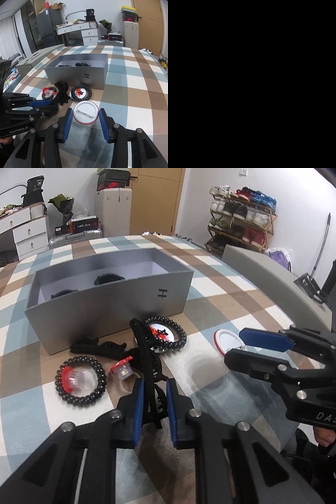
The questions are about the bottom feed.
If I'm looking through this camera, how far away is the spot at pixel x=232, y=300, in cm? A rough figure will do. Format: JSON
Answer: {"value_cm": 28}
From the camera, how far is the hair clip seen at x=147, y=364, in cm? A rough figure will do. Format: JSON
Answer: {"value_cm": 12}
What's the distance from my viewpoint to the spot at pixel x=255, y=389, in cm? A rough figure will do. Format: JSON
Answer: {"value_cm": 16}
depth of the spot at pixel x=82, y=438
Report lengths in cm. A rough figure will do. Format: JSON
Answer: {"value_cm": 6}
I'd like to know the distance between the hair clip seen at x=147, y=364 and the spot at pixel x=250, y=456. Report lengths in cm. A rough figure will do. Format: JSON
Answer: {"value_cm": 10}
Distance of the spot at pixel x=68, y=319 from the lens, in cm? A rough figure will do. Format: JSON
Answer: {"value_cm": 13}
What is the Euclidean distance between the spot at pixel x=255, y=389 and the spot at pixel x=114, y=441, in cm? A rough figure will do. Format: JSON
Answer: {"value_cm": 16}
